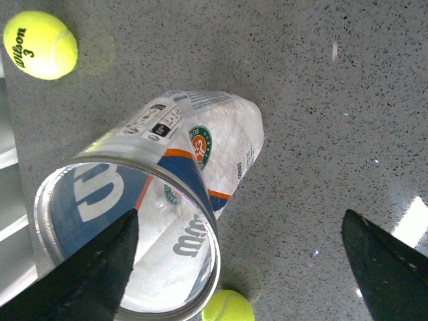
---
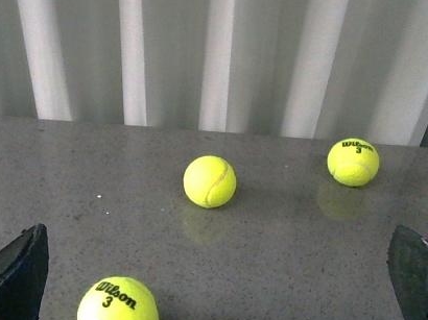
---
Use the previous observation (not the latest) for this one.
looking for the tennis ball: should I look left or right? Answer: left
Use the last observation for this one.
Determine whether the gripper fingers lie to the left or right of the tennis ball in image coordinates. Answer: right
